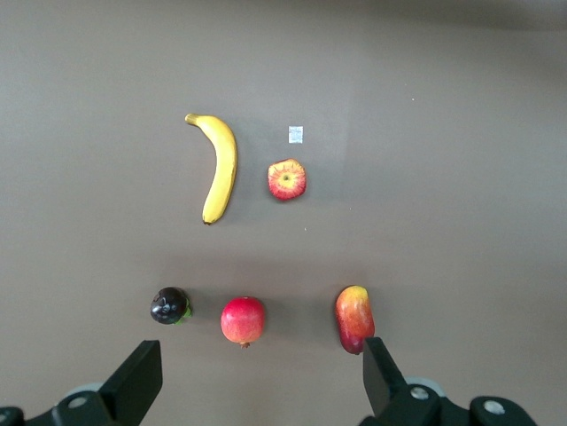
estimated width of the apple at (286, 173) - 2.5 in
object width the plain red round fruit at (243, 315) - 2.8 in
